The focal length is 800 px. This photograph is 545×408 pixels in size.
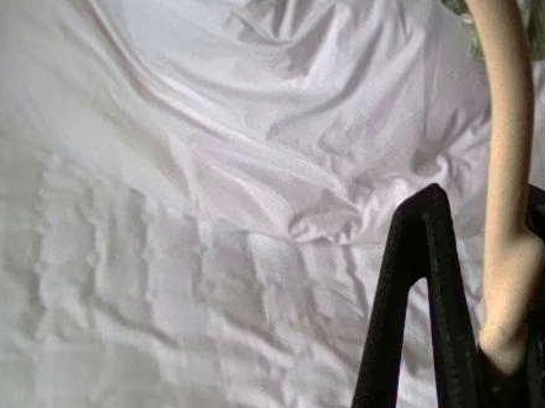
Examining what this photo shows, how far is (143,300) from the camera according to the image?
0.992 m

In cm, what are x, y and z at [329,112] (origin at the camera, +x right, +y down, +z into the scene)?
(6.9, -10.9, 95.5)

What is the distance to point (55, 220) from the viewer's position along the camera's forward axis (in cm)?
109.4

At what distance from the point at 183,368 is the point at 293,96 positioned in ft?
1.114

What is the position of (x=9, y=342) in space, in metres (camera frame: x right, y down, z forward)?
(-0.296, 0.160, 0.960)

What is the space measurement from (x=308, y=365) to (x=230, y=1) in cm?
41.4

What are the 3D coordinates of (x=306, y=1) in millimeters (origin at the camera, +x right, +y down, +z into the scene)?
(41, -227, 912)

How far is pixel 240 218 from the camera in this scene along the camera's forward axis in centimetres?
104.5

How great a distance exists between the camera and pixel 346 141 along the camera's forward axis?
3.149 feet

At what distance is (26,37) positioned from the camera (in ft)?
3.686

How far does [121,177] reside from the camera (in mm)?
1122

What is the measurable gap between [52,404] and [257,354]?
225mm

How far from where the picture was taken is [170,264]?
1.031 m

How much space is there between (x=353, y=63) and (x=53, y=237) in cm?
44.8

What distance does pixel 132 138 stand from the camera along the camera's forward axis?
107.7 cm

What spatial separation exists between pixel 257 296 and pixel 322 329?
0.094m

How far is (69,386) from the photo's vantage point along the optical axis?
2.990ft

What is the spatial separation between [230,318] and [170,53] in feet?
1.072
